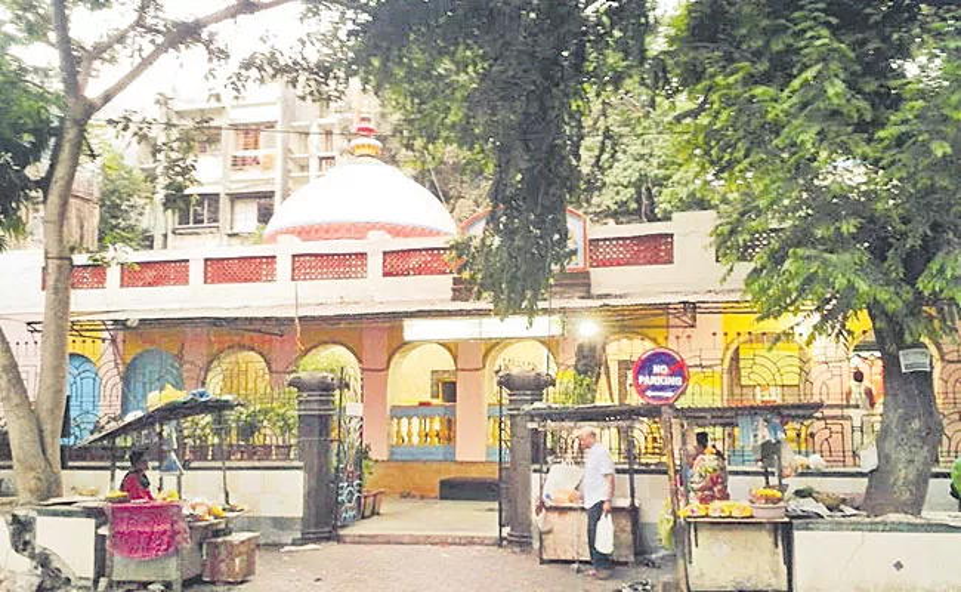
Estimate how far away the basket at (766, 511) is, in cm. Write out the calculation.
Edges: (751, 511), (786, 510)
True size ≈ 33.0 cm
Size in the image = √((786 - 751)² + (511 - 510)²) = 35 px
Focal length ≈ 1010 px
Depth = focal length × true size / size in the image = 1010 × 33.0 / 35 = 952.3 cm
